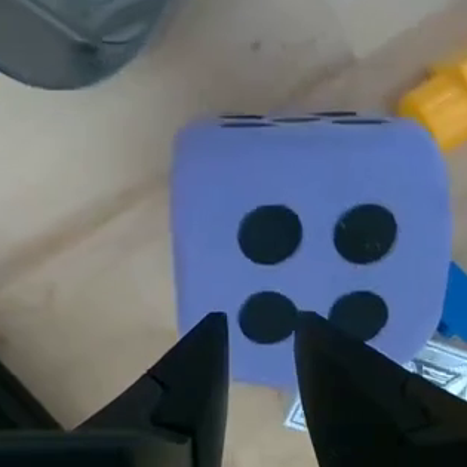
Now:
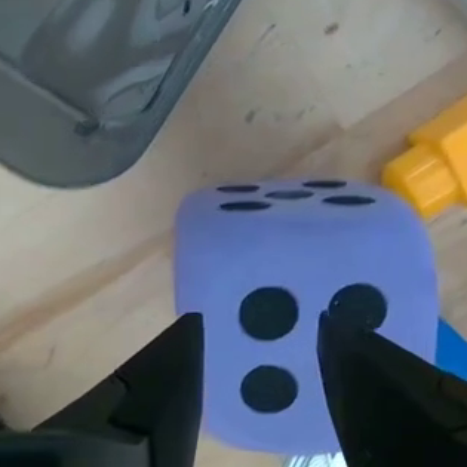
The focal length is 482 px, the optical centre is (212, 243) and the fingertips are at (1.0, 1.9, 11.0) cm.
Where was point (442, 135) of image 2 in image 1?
[464, 60]
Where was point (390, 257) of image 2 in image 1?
[402, 179]
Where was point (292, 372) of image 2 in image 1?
[293, 300]
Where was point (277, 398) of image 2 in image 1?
[278, 329]
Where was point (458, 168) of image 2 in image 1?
out of view
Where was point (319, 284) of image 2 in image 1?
[323, 204]
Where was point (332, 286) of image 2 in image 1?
[339, 206]
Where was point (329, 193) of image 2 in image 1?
[339, 118]
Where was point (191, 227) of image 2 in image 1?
[190, 148]
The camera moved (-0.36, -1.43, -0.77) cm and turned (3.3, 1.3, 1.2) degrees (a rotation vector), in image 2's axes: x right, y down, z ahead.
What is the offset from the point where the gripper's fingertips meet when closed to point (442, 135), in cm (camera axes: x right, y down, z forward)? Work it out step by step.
In image 1: (464, 60)
Lens distortion: small
With the camera's turn undone = (464, 60) rotated by (-3.3, -1.3, -1.2) degrees = (442, 88)
Parallax in y = 88 - 135 = -47 px
Pixels from centre = 88 - 243 = -155 px
Depth = (focal length * move down - pixels from centre * move ahead) / parallax = (482 * (-1.43) - (-155) * (-0.77)) / (-47) = (-689.26 - 119.35) / (-47) = -808.61 / (-47) = 17.2 cm
Right of the camera = (x - centre x) * depth / focal length = (442 - 212) * 17.2 / 482 = 8.2 cm
Down from the camera = (y - centre y) * depth / focal length = (135 - 243) * 17.2 / 482 = -3.9 cm
Offset = (right, down, depth) - fingertips = (8.2, -3.9, 17.2) - (1.0, 1.9, 11.0) = (7.2, -5.8, 6.2) cm
Between the fingers? no
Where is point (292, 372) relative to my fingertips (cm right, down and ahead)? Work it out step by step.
In image 1: (293, 300)
Lens distortion: small
With the camera's turn undone = (293, 300) rotated by (-3.3, -1.3, -1.2) degrees = (284, 327)
Parallax in y = 327 - 372 = -45 px
Pixels from centre = 327 - 243 = 84 px
Depth = (focal length * move down - pixels from centre * move ahead) / parallax = (482 * (-1.43) - 84 * (-0.77)) / (-45) = (-689.26 - (-64.68)) / (-45) = -624.58 / (-45) = 13.9 cm
Right of the camera = (x - centre x) * depth / focal length = (292 - 212) * 13.9 / 482 = 2.3 cm
Down from the camera = (y - centre y) * depth / focal length = (372 - 243) * 13.9 / 482 = 3.7 cm
Offset = (right, down, depth) - fingertips = (2.3, 3.7, 13.9) - (1.0, 1.9, 11.0) = (1.3, 1.8, 2.9) cm
Between the fingers? no
